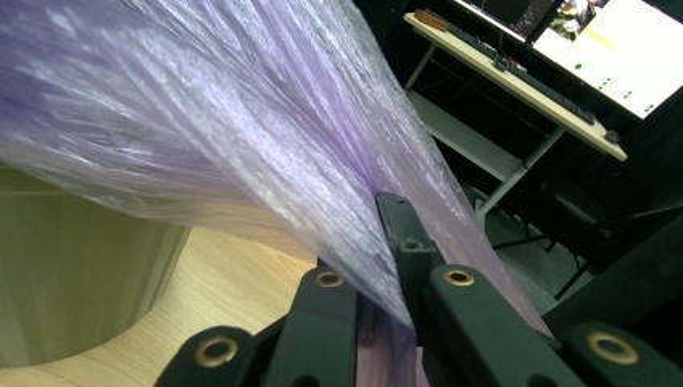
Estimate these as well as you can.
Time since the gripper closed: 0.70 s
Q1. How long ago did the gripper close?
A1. 0.70 s

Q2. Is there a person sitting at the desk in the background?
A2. No, nobody is there.

Q3. How far off is the lit screen at pixel (612,49) from whoever took this picture? Measure in millimeters. No need to be exact.
A3. 1480 millimeters

Q4. Could you estimate how far point (585,137) is from the camera? Measure in millimeters. No need to be exact.
A4. 1337 millimeters

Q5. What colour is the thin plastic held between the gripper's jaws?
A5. The plastic is a pale, see-through purple.

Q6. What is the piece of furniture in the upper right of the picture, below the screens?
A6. It is a desk with a light-coloured top.

